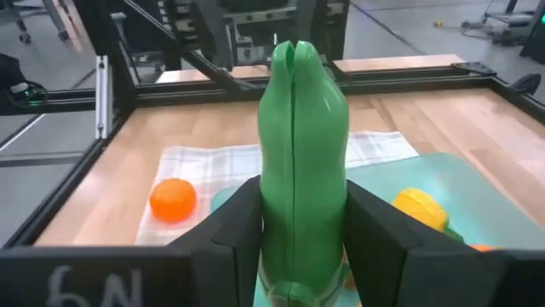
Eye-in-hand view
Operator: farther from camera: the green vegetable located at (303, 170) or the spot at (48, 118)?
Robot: The spot at (48, 118).
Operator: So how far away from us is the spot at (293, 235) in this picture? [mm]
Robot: Approximately 80 millimeters.
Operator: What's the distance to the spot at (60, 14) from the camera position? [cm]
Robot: Approximately 401.5 centimeters.
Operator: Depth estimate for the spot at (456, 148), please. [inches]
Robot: Approximately 15.9 inches.
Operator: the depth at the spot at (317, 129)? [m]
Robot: Approximately 0.077 meters.
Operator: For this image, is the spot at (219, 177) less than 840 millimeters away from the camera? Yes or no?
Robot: Yes.
